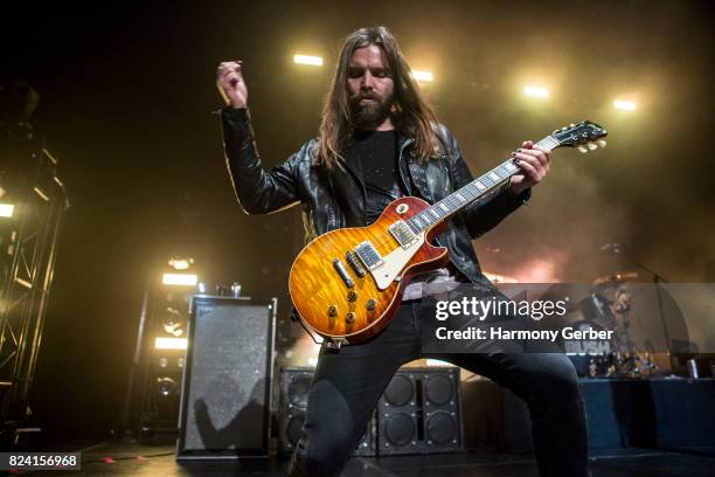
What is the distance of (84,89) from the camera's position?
714 centimetres

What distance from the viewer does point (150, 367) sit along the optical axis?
689cm

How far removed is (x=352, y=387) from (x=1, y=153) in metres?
6.25

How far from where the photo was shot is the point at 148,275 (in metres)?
7.77

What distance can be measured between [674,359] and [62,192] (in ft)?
30.6

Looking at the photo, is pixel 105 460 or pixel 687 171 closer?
pixel 105 460

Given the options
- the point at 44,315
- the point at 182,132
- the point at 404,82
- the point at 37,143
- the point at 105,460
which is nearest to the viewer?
the point at 404,82

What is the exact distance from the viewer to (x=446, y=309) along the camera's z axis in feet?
5.11

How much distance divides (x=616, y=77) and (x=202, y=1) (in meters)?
7.12

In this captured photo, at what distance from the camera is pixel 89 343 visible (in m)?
7.25

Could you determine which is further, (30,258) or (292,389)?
(30,258)

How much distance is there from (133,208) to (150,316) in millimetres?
1908

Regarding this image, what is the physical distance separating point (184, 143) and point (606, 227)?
8.29 metres

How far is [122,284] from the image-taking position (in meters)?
7.63

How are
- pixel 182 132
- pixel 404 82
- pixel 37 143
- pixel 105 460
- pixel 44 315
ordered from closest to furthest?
pixel 404 82 < pixel 105 460 < pixel 37 143 < pixel 44 315 < pixel 182 132

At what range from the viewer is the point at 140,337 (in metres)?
7.47

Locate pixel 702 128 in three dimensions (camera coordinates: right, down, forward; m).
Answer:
(6.11, -1.95, 8.02)

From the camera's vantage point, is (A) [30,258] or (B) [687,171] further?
(B) [687,171]

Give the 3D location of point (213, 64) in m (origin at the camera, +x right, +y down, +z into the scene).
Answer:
(-2.41, -2.90, 7.57)

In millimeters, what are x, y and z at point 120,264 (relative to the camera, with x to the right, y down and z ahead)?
(-4007, 445, 7676)

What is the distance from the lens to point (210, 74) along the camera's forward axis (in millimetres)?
7668

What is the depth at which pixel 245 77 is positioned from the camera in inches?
310

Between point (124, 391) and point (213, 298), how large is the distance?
12.3ft
